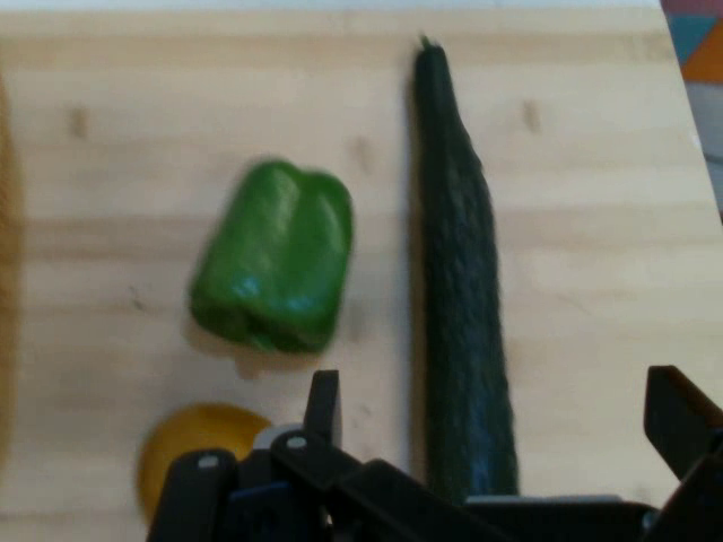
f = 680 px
Distance of point (409, 297) from the lens? Give it in mm. Answer in a sentence.
Answer:
The image puts point (409, 297) at a depth of 341 millimeters.
please estimate depth for point (68, 201)
Give it in mm. Answer in a sentence.
Answer:
Point (68, 201) is at a depth of 353 millimeters.
From the camera's point of view, how much farther is point (684, 210) than point (68, 496)? Give it in mm. Answer in a sentence.
Answer:
Subtracting the depth of point (68, 496) from that of point (684, 210) gives 67 millimeters.
Compute the norm of the vector from point (68, 201) to point (281, 69). Give it in mm. Answer in a sentence.
Answer:
The actual distance between point (68, 201) and point (281, 69) is close to 138 millimeters.
depth of point (296, 326)
Give it in mm. Answer in a sentence.
Answer:
The distance between the lens and point (296, 326) is 276 millimeters.
Estimate the distance from the camera to point (281, 69). Give it in mm. Answer in a sentence.
Answer:
From the viewpoint of this photo, point (281, 69) is 394 millimeters away.
Tell me how far it is between point (296, 326) and point (684, 210). Give it in mm. Answer in a sentence.
Answer:
The segment joining point (296, 326) and point (684, 210) has a length of 224 millimeters.
